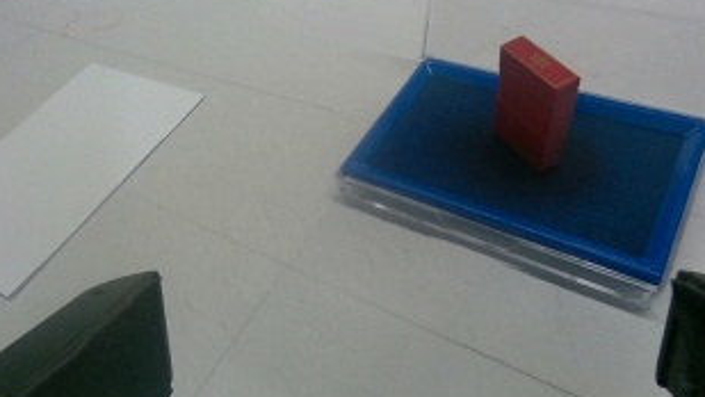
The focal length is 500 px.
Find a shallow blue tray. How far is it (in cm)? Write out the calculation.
Pixel: (596, 211)
Endpoints: (383, 112), (684, 213)
Span in pixels = √((684 − 383)² + (213 − 112)²) = 317 px
Real span ≈ 13.2 cm
Depth = focal length × real span ÷ span in pixels = 500 × 13.2 ÷ 317 = 20.8 cm
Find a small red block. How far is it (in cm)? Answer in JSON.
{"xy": [537, 80], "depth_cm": 17.6}
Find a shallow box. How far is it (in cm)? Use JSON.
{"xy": [658, 42], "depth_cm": 25.7}
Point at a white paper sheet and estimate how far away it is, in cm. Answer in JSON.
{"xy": [3, 217], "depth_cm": 26.3}
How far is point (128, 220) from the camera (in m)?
0.247
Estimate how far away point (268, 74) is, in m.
0.294
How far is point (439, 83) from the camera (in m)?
0.244
